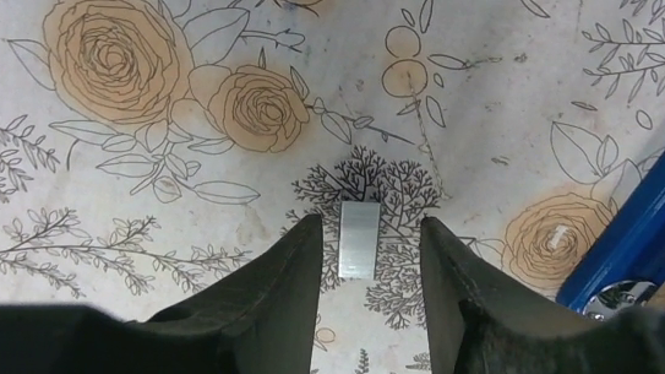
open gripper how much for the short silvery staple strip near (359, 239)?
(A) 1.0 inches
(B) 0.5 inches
B
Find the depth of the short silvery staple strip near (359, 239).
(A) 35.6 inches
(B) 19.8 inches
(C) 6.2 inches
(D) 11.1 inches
C
